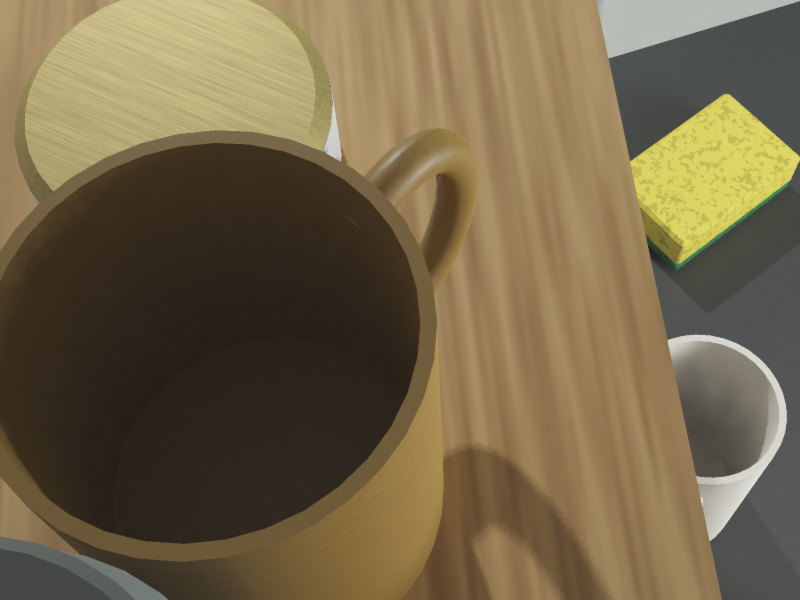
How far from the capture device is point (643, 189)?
66.4 cm

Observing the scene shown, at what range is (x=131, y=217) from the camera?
0.251 meters

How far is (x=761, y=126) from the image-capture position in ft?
2.226

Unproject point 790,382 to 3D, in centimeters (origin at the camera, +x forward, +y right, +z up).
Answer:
(64.1, 20.8, -4.4)

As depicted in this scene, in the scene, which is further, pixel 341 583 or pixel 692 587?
pixel 692 587

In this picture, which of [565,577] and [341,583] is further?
[565,577]

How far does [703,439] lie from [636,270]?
31.6 centimetres

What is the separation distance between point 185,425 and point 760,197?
45.4 cm

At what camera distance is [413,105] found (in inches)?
14.00

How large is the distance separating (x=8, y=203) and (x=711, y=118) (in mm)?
449

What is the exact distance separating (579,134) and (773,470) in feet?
1.097

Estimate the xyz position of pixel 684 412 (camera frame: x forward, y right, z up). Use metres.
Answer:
(0.605, 0.143, -0.056)

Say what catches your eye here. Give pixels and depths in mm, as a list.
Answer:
- mug [235, 364]: 317 mm

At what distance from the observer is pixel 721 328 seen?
0.657 meters

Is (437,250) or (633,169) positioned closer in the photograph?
(437,250)

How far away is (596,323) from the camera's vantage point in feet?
1.055

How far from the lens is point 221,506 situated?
0.299 m

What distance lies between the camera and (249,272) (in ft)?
0.936
